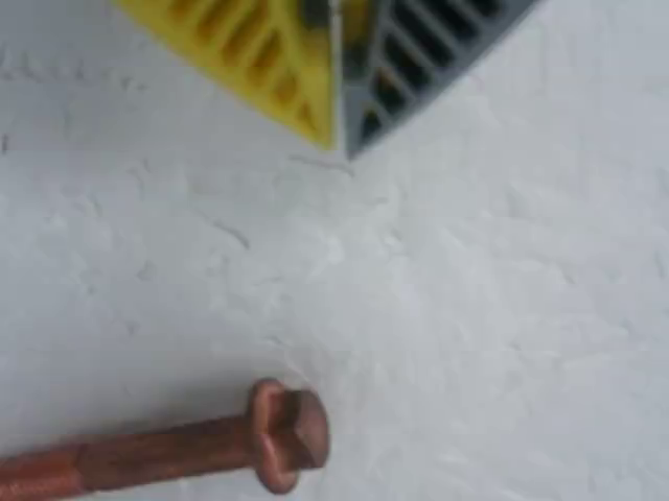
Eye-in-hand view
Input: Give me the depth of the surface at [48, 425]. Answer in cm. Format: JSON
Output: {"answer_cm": 15.2}
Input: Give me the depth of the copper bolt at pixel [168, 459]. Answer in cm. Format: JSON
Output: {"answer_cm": 13.5}
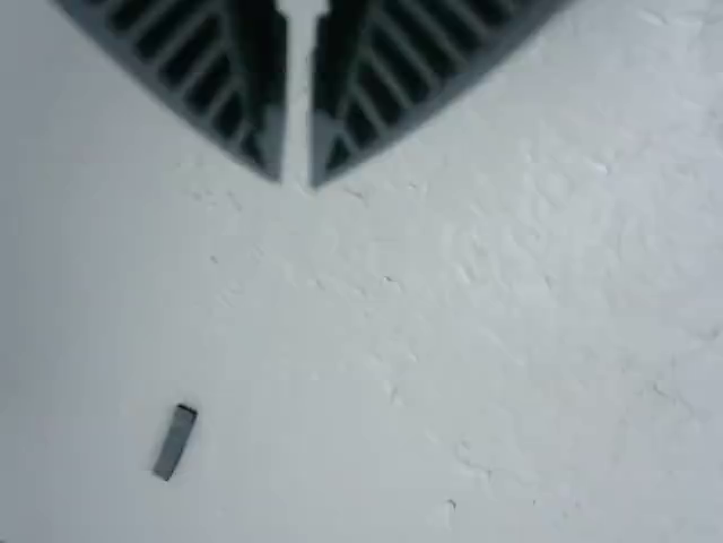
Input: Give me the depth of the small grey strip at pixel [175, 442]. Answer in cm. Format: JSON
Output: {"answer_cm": 30.1}
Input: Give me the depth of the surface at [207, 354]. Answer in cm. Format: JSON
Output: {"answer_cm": 31.6}
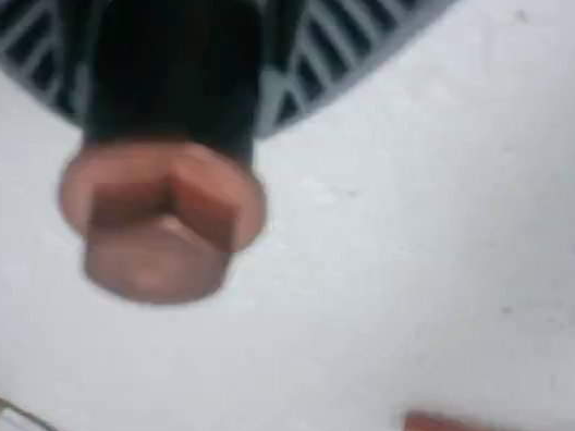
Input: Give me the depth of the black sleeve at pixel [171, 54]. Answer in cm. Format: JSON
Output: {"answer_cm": 9.6}
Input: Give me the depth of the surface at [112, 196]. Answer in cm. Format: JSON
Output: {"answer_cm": 9.4}
